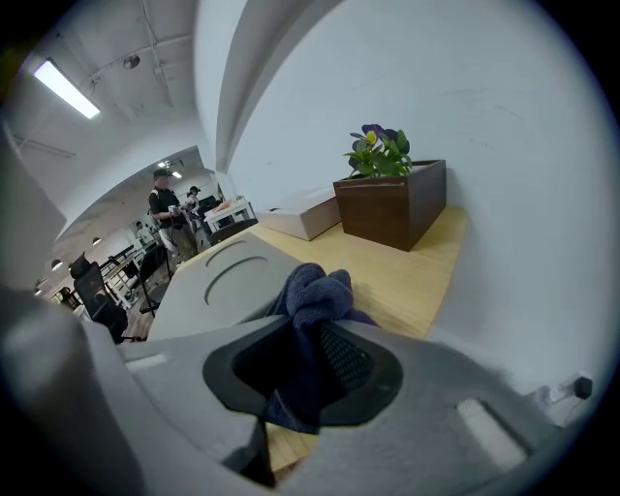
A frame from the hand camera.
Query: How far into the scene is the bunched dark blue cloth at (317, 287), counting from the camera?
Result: 0.102 metres.
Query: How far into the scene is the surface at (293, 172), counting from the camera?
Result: 0.662 metres.
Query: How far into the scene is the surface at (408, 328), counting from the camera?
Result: 0.097 metres.
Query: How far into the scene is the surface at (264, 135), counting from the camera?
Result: 0.684 metres.
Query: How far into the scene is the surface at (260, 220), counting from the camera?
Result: 0.501 metres.
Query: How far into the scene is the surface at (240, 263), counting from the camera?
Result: 0.178 metres.
